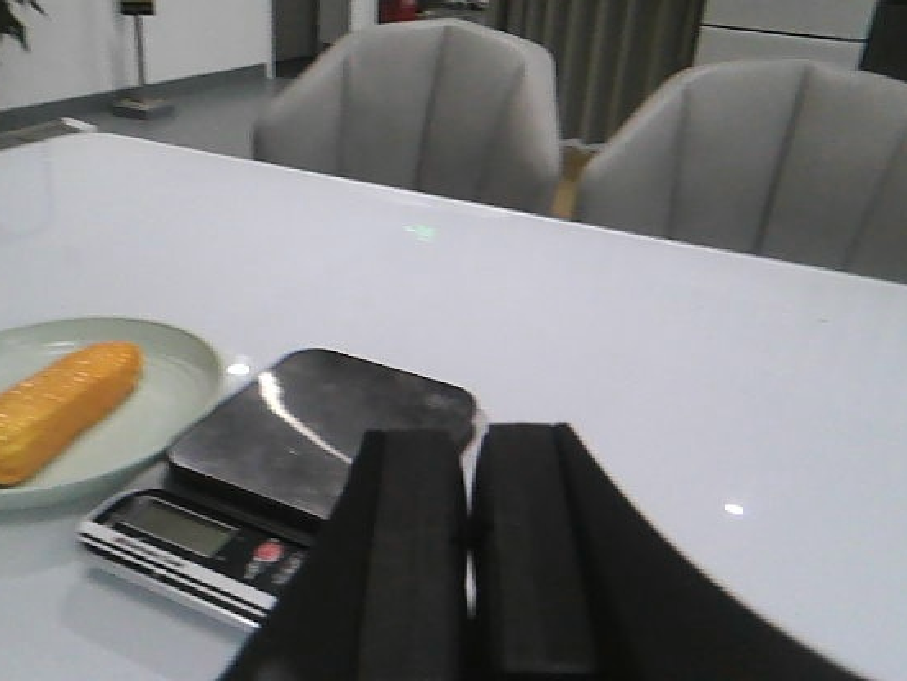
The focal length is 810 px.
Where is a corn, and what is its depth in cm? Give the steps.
Pixel: (7, 438)
Edge pixels: (29, 377), (71, 440)
Span in the image = sqrt((71 - 29)^2 + (440 - 377)^2) = 76 px
Actual span ≈ 4.3 cm
Depth = focal length * actual span / span in the image = 810 * 4.3 / 76 = 45.8 cm
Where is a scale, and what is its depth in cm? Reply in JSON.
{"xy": [215, 525], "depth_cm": 40.1}
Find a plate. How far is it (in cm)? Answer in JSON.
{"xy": [179, 386], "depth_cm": 54.2}
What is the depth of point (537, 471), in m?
0.10
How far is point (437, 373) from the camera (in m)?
0.60
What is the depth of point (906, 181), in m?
0.99
